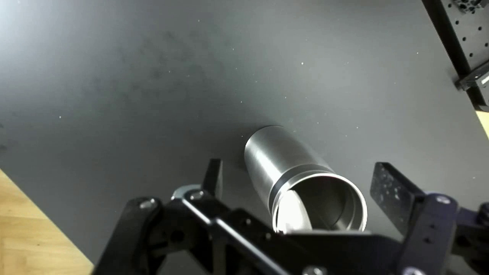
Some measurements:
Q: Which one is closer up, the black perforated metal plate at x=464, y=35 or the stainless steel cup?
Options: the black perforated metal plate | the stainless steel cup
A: the stainless steel cup
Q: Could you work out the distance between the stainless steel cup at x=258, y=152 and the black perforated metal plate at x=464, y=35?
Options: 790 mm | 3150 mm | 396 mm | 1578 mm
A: 396 mm
